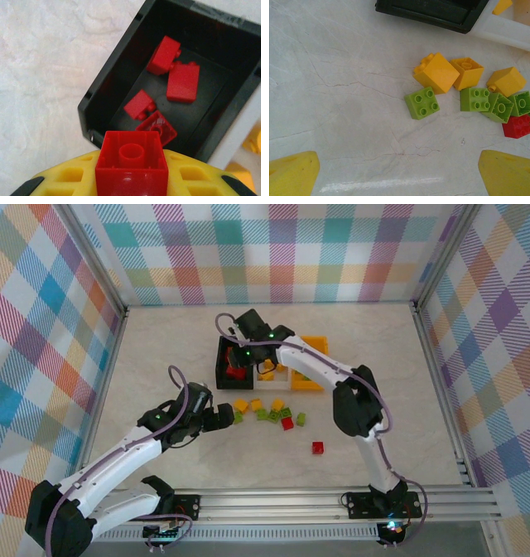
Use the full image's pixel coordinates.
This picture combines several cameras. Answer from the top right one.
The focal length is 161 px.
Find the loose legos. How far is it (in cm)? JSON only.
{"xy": [436, 73], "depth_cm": 18.3}
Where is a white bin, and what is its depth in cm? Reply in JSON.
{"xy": [501, 30], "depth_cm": 20.6}
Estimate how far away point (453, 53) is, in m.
0.23
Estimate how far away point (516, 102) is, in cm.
23.2
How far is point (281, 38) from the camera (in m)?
0.17
